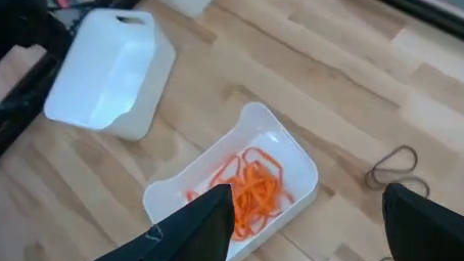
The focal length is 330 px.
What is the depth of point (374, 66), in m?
0.477
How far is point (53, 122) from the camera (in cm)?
60.2
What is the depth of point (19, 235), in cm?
54.3
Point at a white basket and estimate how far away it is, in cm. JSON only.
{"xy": [112, 78], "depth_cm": 59.1}
